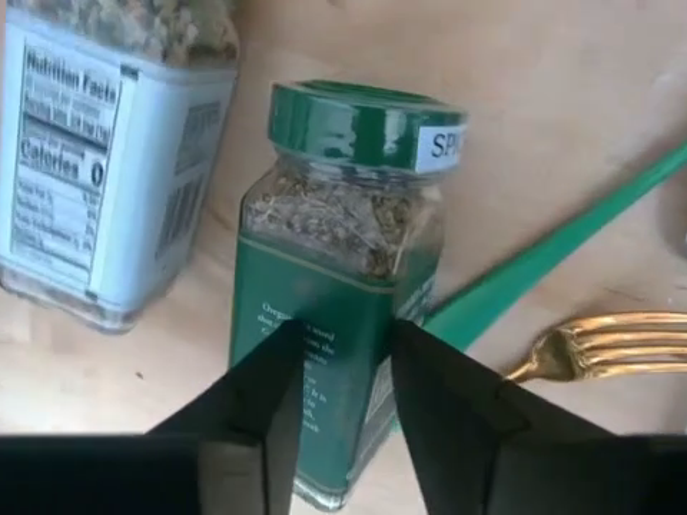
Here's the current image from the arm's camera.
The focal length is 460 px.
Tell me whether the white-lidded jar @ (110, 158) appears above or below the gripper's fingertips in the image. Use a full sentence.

The white-lidded jar @ (110, 158) appears above the gripper's fingertips in the image.

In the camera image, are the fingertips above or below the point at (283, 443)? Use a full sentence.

In the camera image, the fingertips are above the point at (283, 443).

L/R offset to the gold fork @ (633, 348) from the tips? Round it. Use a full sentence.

Measured left/right from the fingertips, the gold fork @ (633, 348) sits 8 centimeters to the right.

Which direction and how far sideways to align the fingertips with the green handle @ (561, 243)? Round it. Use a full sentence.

To line the gripper up with the green handle @ (561, 243), it needs to move 6 centimeters to the right.

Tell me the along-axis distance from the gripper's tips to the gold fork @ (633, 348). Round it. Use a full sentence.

The remaining forward travel before the fingers are even with the gold fork @ (633, 348) is 2 centimeters.

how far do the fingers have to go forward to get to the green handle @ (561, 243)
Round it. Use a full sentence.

The approach depth from the fingertips to the green handle @ (561, 243) is about 3 centimeters.

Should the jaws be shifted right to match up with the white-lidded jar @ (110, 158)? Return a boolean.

false

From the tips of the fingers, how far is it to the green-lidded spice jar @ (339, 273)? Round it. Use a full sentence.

The Euclidean distance from the gripper fingertips to the green-lidded spice jar @ (339, 273) is 2 centimeters.

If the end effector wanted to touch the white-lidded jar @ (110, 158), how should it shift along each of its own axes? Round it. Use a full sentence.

The fingertips will meet the white-lidded jar @ (110, 158) after a gripper-frame move of 5 centimeters to the left, 4 centimeters up and 1 centimeter forward.

